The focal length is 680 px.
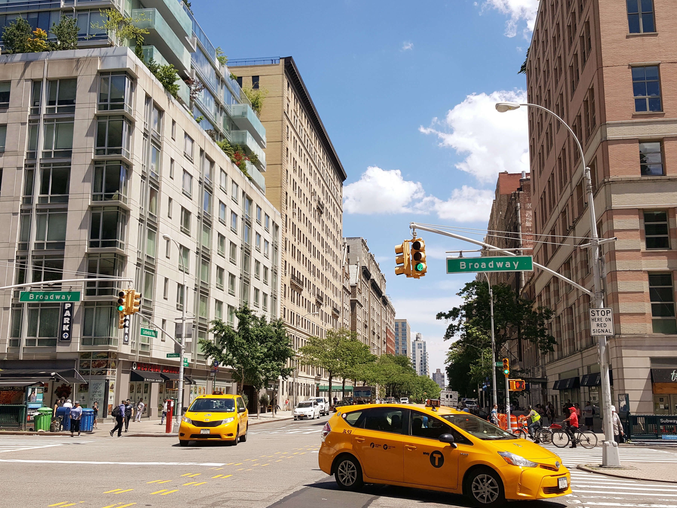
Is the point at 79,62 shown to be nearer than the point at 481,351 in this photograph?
Yes

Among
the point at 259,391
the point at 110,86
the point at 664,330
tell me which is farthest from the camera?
the point at 259,391

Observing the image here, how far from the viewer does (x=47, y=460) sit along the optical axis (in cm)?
1922

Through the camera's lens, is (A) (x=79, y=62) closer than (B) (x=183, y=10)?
Yes

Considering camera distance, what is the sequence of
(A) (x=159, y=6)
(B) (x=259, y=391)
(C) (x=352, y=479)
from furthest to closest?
(B) (x=259, y=391) > (A) (x=159, y=6) > (C) (x=352, y=479)

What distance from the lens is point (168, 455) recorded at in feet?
68.6

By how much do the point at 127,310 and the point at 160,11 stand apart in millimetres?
34849

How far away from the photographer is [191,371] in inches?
2298

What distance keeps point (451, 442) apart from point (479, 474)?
68 centimetres

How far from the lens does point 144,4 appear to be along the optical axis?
55498 mm

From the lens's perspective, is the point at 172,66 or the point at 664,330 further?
the point at 172,66

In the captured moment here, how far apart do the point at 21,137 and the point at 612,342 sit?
132 feet

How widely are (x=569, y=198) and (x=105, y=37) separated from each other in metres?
35.6

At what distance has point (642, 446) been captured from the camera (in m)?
28.7

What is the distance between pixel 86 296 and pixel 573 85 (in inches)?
1415

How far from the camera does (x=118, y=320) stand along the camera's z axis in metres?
45.0

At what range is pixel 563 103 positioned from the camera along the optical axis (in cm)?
5127

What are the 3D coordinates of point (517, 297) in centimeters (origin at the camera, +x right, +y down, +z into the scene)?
(1635, 394, 6187)

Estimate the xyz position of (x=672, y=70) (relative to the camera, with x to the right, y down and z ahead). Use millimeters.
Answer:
(18355, -10062, 37176)

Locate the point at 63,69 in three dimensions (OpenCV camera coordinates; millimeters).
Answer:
(-19074, -12770, 47676)

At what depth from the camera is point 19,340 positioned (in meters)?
44.8

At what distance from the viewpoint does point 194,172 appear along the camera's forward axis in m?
59.4

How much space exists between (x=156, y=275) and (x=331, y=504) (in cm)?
4167
